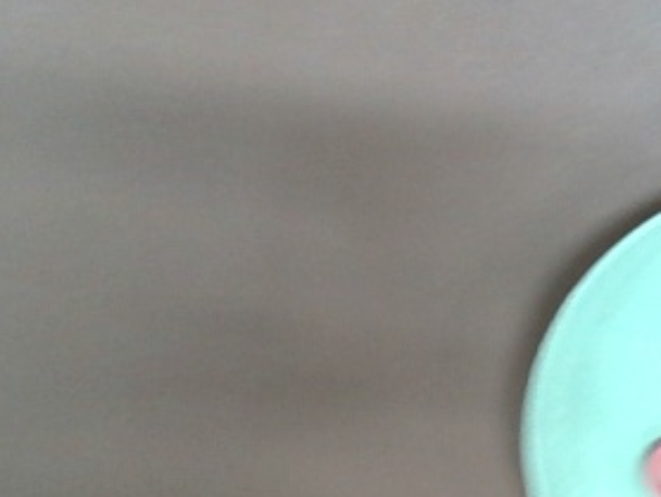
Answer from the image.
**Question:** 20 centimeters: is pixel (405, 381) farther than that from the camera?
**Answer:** Yep

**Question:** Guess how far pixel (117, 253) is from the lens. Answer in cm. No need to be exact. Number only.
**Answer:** 39

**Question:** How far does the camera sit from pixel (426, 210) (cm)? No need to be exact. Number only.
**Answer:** 35

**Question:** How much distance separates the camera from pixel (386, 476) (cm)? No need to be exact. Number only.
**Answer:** 38

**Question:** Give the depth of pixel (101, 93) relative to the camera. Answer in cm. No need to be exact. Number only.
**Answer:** 38

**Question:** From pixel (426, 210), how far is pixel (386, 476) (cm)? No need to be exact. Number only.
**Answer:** 11

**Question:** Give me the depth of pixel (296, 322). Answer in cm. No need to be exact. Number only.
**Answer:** 37

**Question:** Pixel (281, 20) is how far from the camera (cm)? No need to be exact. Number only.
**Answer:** 35

